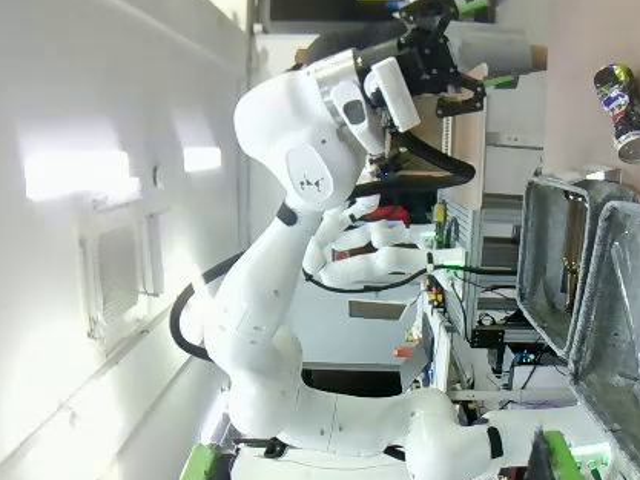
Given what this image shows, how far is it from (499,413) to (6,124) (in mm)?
2058

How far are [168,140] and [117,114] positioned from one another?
2.518 feet

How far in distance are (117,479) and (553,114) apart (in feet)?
9.007

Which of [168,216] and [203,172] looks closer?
[168,216]

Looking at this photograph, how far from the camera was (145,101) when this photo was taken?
3341mm

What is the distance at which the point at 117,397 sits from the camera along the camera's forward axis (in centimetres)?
281.6

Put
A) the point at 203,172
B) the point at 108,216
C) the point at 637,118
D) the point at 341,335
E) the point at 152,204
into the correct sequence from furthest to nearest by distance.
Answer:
the point at 341,335 → the point at 203,172 → the point at 152,204 → the point at 108,216 → the point at 637,118

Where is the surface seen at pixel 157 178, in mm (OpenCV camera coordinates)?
(-1056, -409, 3516)

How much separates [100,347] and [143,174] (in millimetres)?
1134

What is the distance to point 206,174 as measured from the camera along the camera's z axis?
176.64 inches

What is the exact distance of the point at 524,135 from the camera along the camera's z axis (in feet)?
9.036

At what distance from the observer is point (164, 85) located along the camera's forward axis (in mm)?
3674

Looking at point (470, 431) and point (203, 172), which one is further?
point (203, 172)

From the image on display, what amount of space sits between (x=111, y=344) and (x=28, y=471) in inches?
38.36

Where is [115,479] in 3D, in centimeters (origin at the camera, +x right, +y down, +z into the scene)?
(-112.4, 125.4, 267.2)

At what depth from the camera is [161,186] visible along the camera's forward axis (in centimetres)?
360.8

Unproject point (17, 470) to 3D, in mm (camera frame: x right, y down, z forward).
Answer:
(-1225, 873, 1859)

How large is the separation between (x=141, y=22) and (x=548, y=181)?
316.8 centimetres

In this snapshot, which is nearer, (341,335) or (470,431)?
(470,431)

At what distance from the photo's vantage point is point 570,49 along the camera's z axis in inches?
34.01

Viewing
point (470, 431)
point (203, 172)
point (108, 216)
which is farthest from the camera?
point (203, 172)

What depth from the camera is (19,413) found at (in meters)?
1.942

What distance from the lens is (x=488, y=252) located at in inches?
94.48
